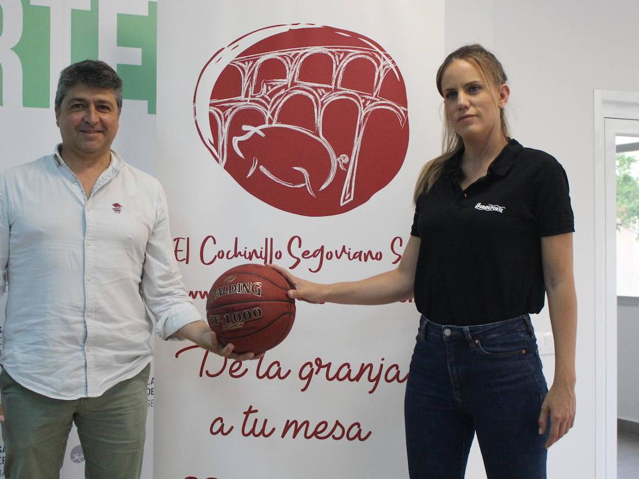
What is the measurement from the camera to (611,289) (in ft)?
9.81

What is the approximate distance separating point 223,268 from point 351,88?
811mm

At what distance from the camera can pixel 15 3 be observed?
2.02 m

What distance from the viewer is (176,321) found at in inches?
74.8

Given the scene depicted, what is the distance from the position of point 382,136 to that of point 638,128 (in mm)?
1497

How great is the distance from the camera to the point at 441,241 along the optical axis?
5.83ft

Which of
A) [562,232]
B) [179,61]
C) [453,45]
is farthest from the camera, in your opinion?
[453,45]

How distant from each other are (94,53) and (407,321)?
1.45 meters

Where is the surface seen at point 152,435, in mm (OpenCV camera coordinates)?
(-559, 653, 2116)

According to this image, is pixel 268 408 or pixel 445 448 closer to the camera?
pixel 445 448

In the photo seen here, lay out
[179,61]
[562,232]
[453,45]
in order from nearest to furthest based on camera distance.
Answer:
[562,232]
[179,61]
[453,45]

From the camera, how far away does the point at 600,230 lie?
9.57 feet

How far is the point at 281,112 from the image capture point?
2297 mm

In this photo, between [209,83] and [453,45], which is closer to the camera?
[209,83]

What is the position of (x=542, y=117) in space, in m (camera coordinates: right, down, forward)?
(0.97, -0.53, 2.83)

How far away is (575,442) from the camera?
2.84 metres

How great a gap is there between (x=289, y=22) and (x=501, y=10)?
1.01m

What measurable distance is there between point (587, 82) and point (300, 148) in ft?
4.79

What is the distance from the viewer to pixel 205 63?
7.28 feet

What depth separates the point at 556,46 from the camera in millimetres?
2859

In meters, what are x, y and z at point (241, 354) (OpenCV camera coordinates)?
(-0.22, 0.33, 1.81)

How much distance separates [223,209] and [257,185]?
150 millimetres
